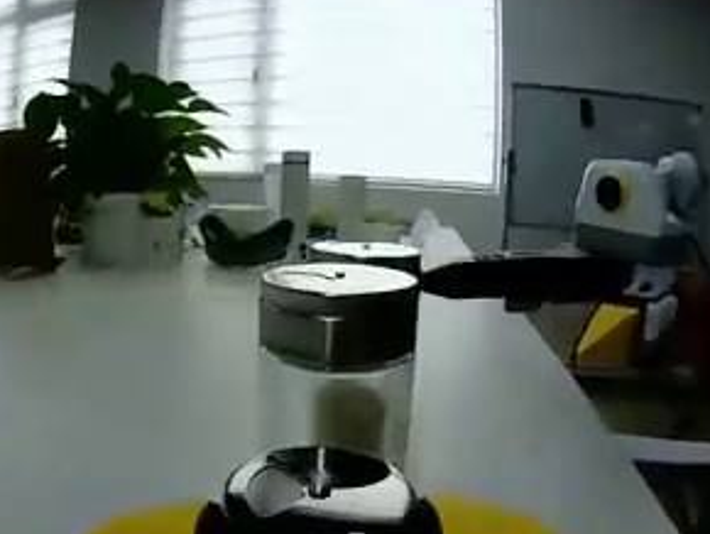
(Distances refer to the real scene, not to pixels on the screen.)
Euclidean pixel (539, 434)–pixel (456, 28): 2283 mm
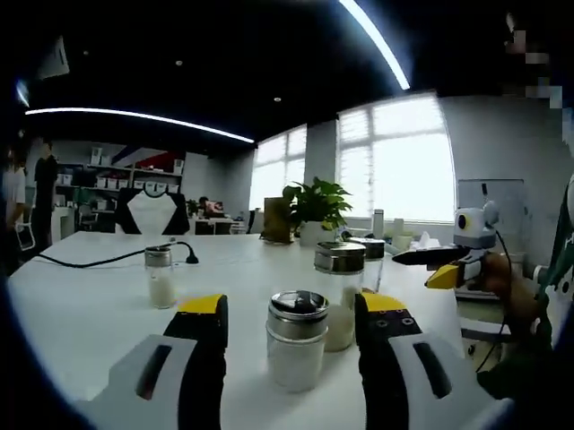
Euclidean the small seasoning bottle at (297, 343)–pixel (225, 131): 4074 mm
